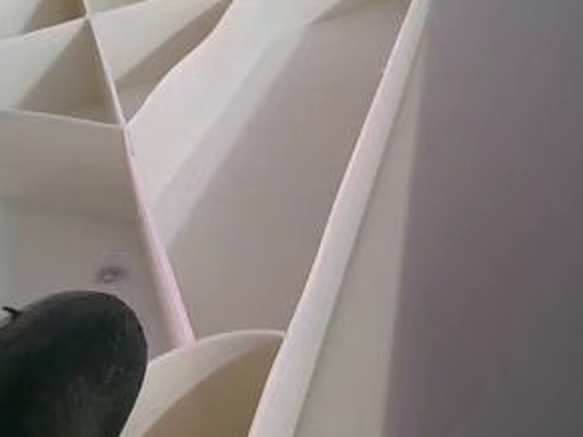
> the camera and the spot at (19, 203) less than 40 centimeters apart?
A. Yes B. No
A. Yes
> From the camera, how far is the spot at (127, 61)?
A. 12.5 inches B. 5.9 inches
A. 12.5 inches
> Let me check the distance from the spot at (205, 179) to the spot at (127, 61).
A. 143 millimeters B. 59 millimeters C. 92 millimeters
C. 92 millimeters
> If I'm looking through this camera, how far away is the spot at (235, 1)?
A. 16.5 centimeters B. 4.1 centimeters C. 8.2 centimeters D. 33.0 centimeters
D. 33.0 centimeters
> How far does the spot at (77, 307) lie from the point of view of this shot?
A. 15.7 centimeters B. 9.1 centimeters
B. 9.1 centimeters
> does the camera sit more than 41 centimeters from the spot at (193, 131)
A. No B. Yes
A. No
